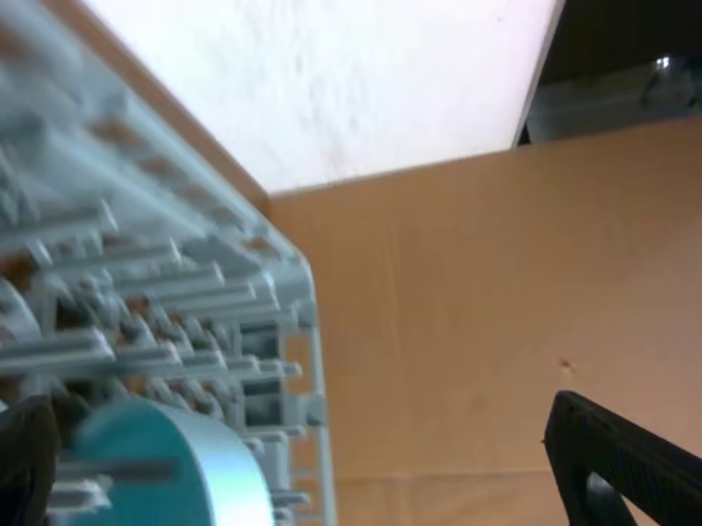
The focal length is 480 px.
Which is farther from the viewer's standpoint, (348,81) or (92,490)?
(348,81)

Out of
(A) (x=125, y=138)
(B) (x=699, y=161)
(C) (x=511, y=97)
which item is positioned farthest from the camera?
(B) (x=699, y=161)

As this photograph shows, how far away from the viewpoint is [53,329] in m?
0.237

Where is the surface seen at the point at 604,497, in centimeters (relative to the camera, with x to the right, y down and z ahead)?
(3.9, 3.6, 7.7)

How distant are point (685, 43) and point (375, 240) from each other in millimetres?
426

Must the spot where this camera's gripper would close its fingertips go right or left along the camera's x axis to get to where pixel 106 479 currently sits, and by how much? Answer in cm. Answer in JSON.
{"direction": "left", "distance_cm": 8.1}

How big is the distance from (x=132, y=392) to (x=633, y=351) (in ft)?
1.769

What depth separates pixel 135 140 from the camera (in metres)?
0.224

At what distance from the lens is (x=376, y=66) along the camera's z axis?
0.455 m

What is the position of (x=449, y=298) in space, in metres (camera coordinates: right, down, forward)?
(0.125, 0.046, 0.627)

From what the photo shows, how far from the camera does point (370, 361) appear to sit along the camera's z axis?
0.631 meters

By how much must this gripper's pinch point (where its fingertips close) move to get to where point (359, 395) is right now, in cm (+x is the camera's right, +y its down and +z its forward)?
(1.8, 13.9, 53.0)

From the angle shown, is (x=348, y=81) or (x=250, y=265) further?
(x=348, y=81)

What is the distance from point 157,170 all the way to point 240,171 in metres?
0.351

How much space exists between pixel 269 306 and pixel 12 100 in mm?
310

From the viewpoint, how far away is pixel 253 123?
20.31 inches

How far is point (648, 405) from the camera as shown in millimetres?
558

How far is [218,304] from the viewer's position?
39.4 centimetres

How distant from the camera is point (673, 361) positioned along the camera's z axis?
22.16 inches

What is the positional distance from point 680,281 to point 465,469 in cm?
33.0

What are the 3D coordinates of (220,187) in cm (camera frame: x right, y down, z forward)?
(-8.1, -4.7, 28.7)

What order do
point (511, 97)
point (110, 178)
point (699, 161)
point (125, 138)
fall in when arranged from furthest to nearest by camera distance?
point (699, 161) > point (511, 97) > point (110, 178) > point (125, 138)

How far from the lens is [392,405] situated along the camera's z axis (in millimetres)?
614

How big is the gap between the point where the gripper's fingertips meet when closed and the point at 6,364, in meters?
0.159

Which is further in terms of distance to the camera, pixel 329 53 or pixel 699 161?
pixel 699 161

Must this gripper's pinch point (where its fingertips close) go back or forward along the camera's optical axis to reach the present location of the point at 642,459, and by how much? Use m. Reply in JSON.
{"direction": "back", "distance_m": 0.022}

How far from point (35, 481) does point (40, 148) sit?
0.177 meters
